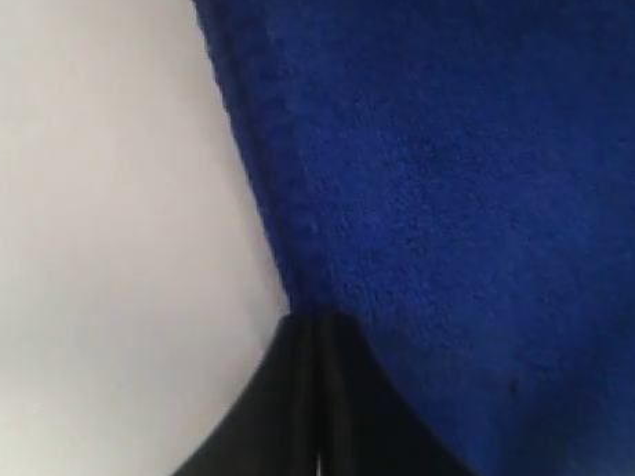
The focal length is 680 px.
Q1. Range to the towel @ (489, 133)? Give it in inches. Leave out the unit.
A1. 4.7

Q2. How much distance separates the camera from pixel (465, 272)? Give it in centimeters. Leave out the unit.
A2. 12.4

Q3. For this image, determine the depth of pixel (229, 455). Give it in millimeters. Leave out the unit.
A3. 77

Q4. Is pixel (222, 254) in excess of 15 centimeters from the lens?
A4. No.

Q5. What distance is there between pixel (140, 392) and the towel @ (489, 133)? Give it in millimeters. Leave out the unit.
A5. 75

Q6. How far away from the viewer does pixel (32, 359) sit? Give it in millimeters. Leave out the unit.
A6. 115

